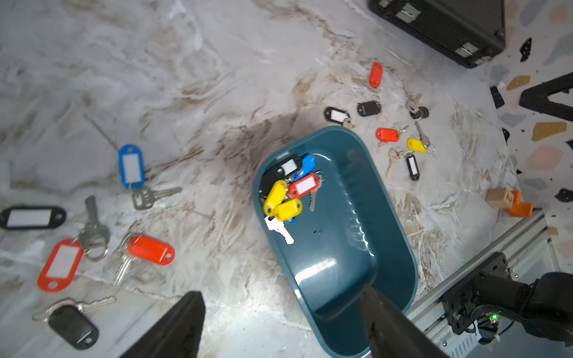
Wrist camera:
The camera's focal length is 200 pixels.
How far off is the black-tagged key at pixel (68, 322) from the fingertips in each gripper direction? Answer: Left 0.212 m, down 0.113 m, forward 0.057 m.
how about the blue tag at pixel (130, 153), up or down from the gripper's centerline in the gripper cam? Answer: Up.
In which lateral direction, left or right, does the blue tag at pixel (130, 153) sit relative to the gripper? Answer: Left.
In this picture, the red tag at pixel (58, 271) is left of the gripper or right? Answer: Left.
